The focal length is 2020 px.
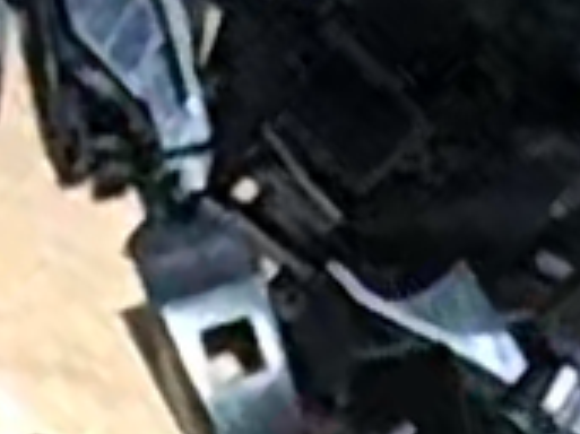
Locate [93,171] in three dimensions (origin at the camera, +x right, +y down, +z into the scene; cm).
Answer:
(-3.3, -0.8, 33.6)

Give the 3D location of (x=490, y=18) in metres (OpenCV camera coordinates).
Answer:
(0.032, -0.032, 0.324)

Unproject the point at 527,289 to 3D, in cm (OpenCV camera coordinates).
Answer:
(3.6, 1.1, 30.6)

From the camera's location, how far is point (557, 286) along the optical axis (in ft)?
1.00

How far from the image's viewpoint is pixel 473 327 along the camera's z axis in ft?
1.00

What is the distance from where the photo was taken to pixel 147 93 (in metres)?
0.32

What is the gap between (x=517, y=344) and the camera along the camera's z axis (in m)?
0.30

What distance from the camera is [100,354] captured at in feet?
1.05

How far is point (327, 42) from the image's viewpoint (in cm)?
32.7

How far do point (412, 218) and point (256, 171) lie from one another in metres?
0.03

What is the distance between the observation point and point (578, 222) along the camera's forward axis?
30.8cm

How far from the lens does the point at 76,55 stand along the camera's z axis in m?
0.33

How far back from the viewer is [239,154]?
0.32 metres
